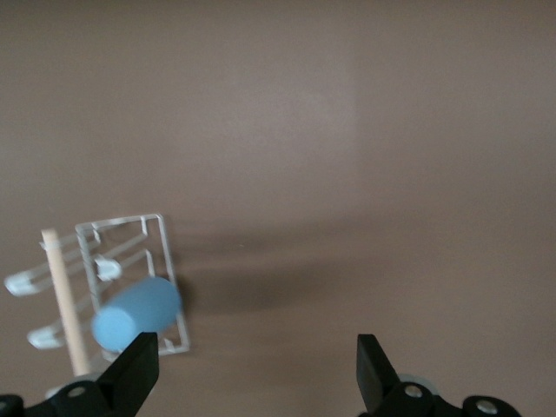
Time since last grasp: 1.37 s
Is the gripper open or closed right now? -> It's open.
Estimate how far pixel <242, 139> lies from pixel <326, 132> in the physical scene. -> 12.8cm
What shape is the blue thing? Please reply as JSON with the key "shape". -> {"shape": "cylindrical"}
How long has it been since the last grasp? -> It has been 1.37 s since the last grasp.
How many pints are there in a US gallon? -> There are 8 US pints in a US gallon.
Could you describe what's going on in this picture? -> A white wire rack with a blue, rounded cup-like object on it sits on a plain brownish surface, with a pale rod running along the rack. Two black gripper fingers reach in from the bottom edge, and soft shadows fall to the right of the rack.
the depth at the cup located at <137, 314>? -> 40.5cm
